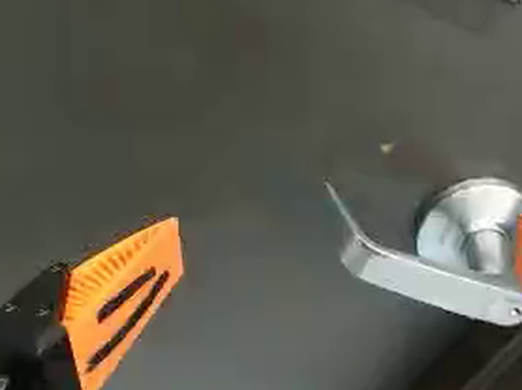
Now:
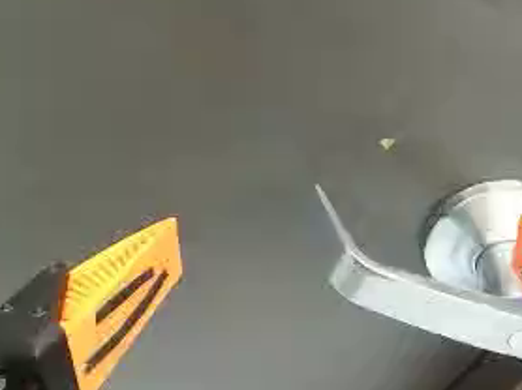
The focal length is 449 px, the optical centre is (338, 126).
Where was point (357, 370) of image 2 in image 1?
[358, 346]
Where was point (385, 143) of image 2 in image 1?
[385, 147]
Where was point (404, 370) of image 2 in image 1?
[402, 340]
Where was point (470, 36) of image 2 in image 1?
[451, 60]
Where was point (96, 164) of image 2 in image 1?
[138, 167]
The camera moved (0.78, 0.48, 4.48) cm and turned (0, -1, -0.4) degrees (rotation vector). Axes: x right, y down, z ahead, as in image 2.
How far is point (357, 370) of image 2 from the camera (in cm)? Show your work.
Match in image 1: (358, 346)
Lens distortion: small
Corrected for the turn = (358, 346) rotated by (0, 1, 0.4) degrees = (364, 346)
Disparity in y = 346 - 370 = -24 px
Pixels from centre = 346 - 126 = 220 px
Depth = (focal length * move down - pixels from centre * move ahead) / disparity = (449 * 0.48 - 220 * 4.48) / (-24) = (215.52 - 985.6) / (-24) = -770.08 / (-24) = 32.1 cm
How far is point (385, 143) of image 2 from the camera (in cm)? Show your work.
Match in image 1: (385, 147)
Lens distortion: small
Corrected for the turn = (385, 147) rotated by (0, 1, 0.4) degrees = (393, 147)
Disparity in x = 393 - 385 = 8 px, too small to triangulate
Depth: about 23.6 cm
